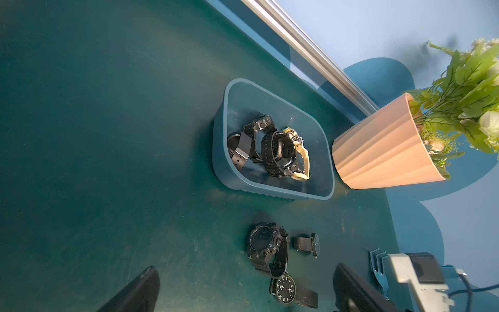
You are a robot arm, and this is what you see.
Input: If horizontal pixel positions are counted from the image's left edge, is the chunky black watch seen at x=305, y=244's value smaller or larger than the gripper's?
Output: larger
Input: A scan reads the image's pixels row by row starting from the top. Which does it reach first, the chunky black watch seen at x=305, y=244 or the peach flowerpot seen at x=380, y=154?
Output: the peach flowerpot
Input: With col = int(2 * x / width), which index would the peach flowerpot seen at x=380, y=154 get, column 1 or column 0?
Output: column 1
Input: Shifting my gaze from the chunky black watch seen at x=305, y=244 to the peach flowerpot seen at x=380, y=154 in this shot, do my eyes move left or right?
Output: right
